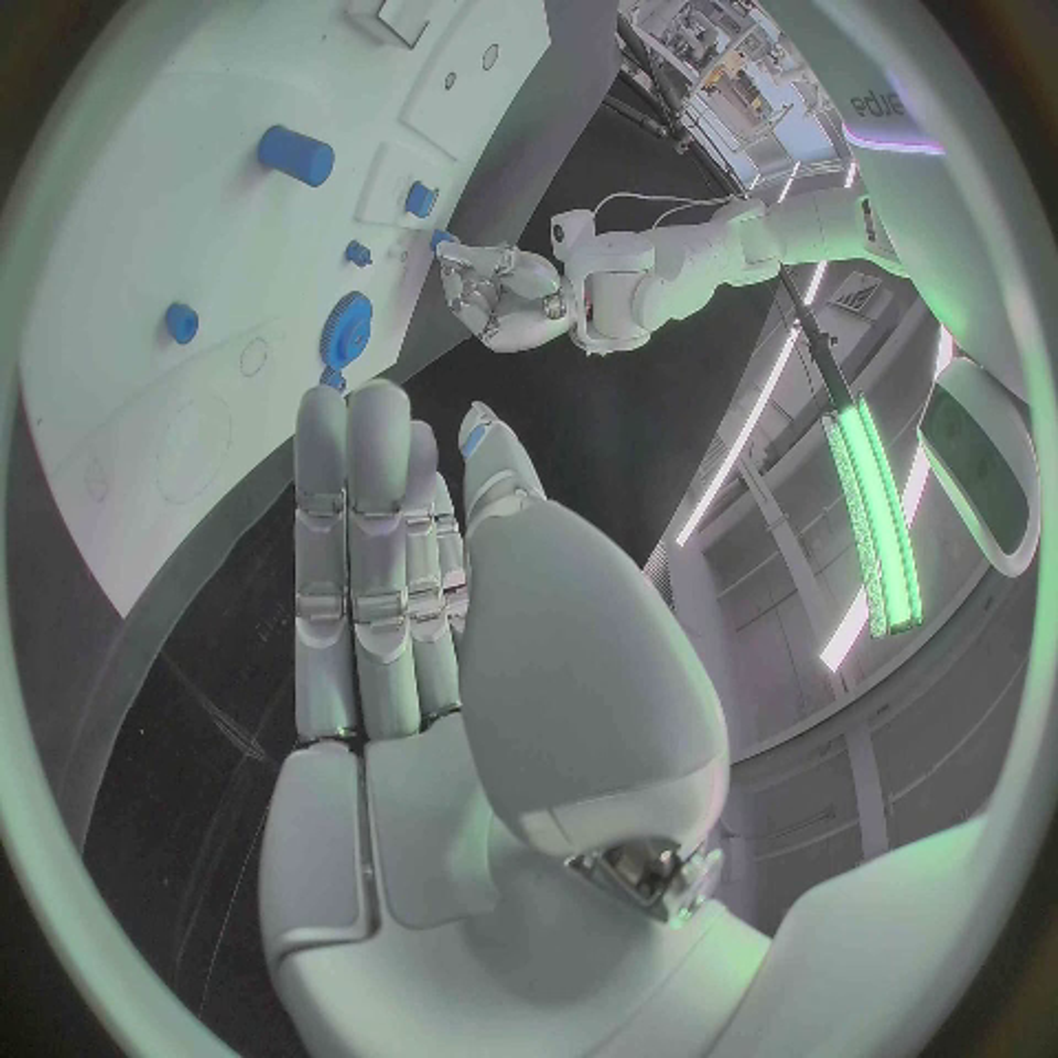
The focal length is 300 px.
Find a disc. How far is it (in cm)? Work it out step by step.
Location: (347, 331)
Opposite edges: (329, 367), (364, 296)
Apparent size = sqrt((364 - 329)**2 + (367 - 296)**2) = 79 px
Physical size ~ 6.0 cm
Distance from the camera = focal length * physical size / apparent size = 300 * 6.0 / 79 = 22.8 cm
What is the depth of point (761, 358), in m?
2.654
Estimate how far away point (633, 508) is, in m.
1.294
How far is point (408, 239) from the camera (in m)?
0.234
